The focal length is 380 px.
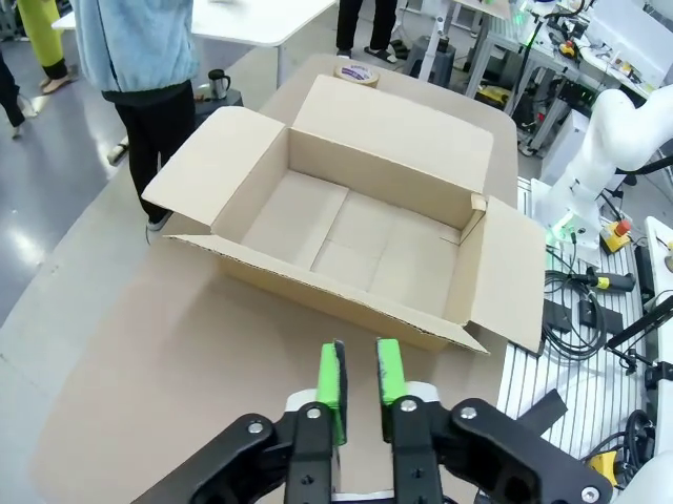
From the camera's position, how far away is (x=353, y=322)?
55.2 cm

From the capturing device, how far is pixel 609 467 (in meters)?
0.51

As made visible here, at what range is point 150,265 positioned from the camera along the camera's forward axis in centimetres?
56.0

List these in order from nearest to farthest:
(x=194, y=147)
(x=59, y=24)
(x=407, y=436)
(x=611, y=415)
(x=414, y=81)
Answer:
(x=407, y=436)
(x=194, y=147)
(x=611, y=415)
(x=414, y=81)
(x=59, y=24)

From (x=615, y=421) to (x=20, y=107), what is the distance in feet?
11.88

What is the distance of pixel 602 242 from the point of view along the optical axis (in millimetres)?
920

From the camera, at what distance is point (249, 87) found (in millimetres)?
2291

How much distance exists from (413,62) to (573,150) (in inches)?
47.81

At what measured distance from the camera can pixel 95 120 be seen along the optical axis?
203.9 cm

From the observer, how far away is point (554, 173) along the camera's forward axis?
2082 millimetres

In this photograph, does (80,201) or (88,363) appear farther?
(80,201)

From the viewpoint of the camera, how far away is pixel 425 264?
625 millimetres

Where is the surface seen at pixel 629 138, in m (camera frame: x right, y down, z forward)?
(0.587, -0.237, 0.568)

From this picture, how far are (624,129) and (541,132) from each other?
196.6 cm

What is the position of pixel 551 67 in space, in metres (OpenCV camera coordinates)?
(1.276, -1.113, 1.784)

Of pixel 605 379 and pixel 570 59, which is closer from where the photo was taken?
pixel 605 379

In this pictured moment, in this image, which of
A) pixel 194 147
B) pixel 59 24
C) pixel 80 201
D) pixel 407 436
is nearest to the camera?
pixel 407 436

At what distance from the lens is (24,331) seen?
4.233 feet

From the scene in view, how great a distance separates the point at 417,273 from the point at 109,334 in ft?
1.62

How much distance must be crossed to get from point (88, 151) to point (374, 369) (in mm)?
2194

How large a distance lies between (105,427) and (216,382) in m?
0.18

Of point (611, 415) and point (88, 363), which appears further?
point (611, 415)

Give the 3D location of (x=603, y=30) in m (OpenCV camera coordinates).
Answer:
(1.657, -1.395, 1.610)
